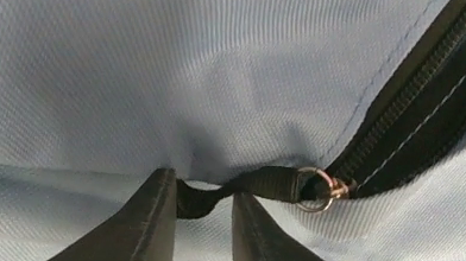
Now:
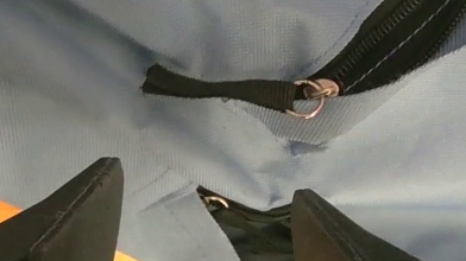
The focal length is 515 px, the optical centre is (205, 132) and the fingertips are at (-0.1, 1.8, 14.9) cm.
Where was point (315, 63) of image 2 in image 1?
[320, 161]
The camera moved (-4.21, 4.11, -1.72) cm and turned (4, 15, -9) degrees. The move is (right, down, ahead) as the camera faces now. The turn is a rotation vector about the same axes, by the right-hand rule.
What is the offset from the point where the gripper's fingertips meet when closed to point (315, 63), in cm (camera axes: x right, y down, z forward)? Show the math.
In image 1: (320, 161)
Lens distortion: small
Without the rotation = (320, 161) rotated by (-4, -15, 9) degrees = (175, 203)
Parallax in x = 175 − 315 = -140 px
Pixels from centre = 175 − 205 = -30 px
Depth = (focal length × move right − pixels from centre × move ahead) / parallax = (515 × (-4.21) − (-30) × (-1.72)) / (-140) = (-2168.15 − 51.6) / (-140) = -2219.75 / (-140) = 15.9 cm
Right of the camera = (x − centre x) × depth / focal length = (315 − 205) × 15.9 / 515 = 3.4 cm
Down from the camera = (y − centre y) × depth / focal length = (63 − 132) × 15.9 / 515 = -2.1 cm
From the fingertips = (right, down, depth) − fingertips = (3.4, -2.1, 15.9) − (-0.1, 1.8, 14.9) = (3.5, -3.9, 1.0) cm
Between the fingers? no
